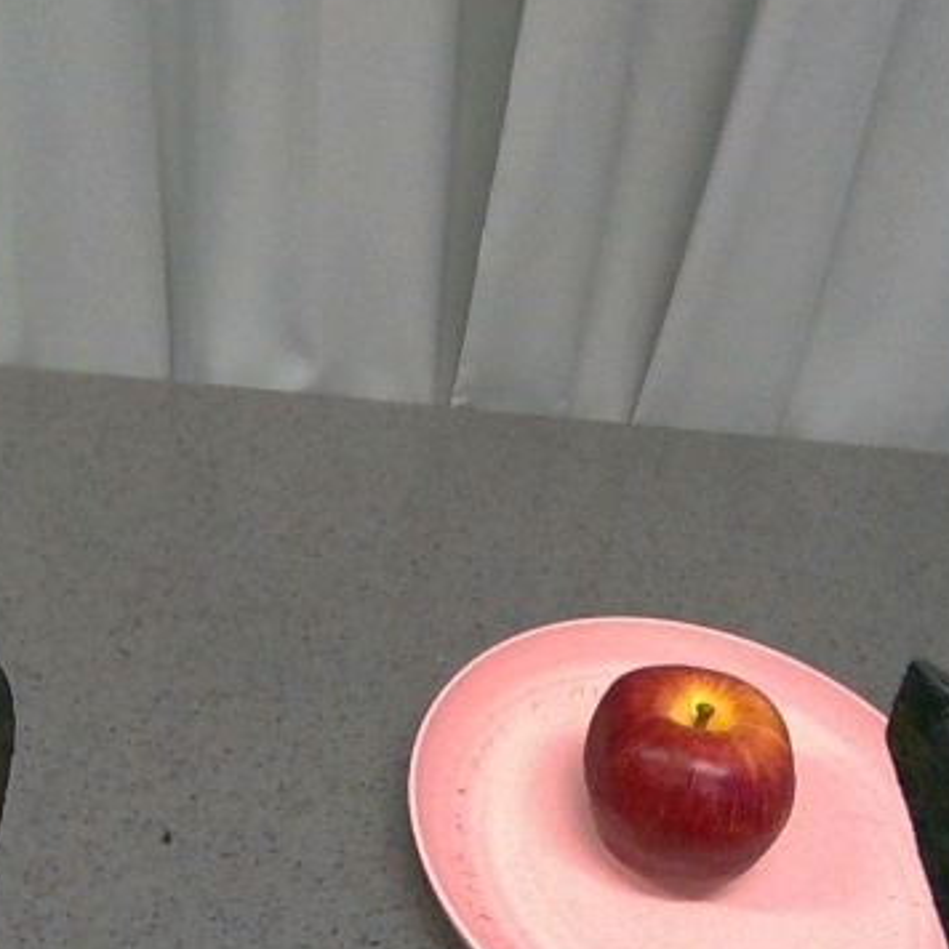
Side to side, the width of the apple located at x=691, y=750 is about 7 centimetres.
